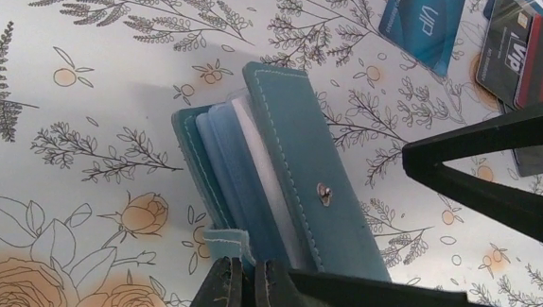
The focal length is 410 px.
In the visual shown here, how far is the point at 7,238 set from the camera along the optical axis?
14.2cm

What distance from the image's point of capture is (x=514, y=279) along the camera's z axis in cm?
24.6

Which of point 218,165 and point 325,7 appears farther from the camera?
point 325,7

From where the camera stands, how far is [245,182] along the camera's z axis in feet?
0.451

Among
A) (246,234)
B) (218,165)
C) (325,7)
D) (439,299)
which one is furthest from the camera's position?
(325,7)

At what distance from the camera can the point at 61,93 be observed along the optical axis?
15.9 centimetres

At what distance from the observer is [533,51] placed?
296mm

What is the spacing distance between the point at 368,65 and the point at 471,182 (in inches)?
3.42

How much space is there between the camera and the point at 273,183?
136 mm

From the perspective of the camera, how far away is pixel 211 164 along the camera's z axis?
5.62 inches

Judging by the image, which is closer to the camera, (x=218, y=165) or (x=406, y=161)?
(x=218, y=165)

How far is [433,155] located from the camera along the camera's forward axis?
17.9 centimetres

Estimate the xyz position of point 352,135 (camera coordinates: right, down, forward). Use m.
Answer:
(0.042, -0.010, 0.217)

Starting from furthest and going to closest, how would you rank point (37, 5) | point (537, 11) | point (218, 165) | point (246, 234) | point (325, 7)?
point (537, 11), point (325, 7), point (37, 5), point (218, 165), point (246, 234)

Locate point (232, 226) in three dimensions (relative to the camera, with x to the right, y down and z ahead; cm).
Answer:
(-1.4, 2.5, 14.0)

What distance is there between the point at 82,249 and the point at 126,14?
10.3cm

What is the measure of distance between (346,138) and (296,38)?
2.31 inches

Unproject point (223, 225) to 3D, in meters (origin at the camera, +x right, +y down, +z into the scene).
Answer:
(-0.017, 0.024, 0.140)

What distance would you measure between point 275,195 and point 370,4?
0.158 metres

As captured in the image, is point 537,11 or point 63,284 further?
point 537,11

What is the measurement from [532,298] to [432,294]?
0.680ft

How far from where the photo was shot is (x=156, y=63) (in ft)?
0.588

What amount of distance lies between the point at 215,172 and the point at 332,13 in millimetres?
133
